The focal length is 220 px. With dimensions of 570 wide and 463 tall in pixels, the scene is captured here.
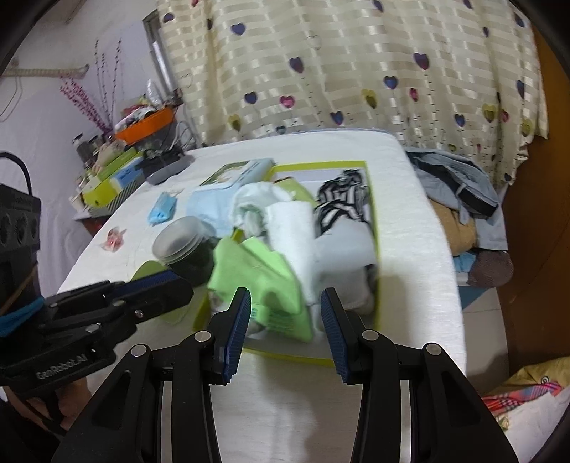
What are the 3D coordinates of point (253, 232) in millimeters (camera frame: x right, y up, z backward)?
(-31, 7, -226)

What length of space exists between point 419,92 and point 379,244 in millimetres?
669

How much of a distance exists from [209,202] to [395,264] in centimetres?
23.3

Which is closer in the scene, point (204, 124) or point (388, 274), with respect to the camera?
point (388, 274)

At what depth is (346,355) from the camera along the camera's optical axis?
69 millimetres

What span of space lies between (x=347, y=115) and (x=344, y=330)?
28.05 inches

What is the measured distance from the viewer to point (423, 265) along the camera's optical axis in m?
0.20

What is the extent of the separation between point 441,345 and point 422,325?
28 millimetres

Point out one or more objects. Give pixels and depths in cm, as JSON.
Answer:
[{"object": "grey cloth", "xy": [347, 249], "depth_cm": 17.1}, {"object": "rolled white towel", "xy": [288, 231], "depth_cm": 20.5}, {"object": "light green cloth", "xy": [256, 274], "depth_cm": 16.3}]

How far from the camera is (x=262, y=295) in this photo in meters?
0.16

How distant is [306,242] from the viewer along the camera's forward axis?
20.1 cm

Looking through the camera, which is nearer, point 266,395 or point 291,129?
point 266,395

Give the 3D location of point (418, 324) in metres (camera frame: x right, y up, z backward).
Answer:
(0.118, -0.076, -0.156)

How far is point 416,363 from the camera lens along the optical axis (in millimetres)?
61

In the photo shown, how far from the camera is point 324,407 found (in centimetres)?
13.0

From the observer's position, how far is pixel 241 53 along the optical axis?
52.0cm

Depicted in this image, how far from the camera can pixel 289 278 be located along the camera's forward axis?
172 millimetres
